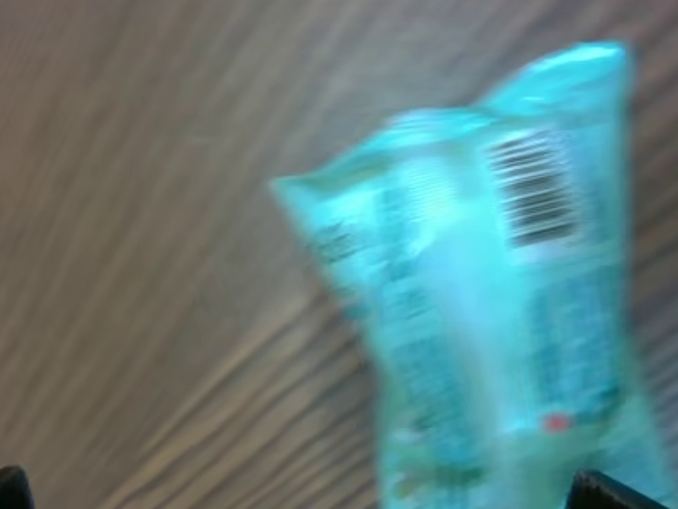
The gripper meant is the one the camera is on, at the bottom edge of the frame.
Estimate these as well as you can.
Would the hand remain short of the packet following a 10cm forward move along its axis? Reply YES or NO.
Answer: NO
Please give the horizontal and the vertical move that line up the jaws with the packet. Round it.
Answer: The offset is 5cm right and 3cm up.
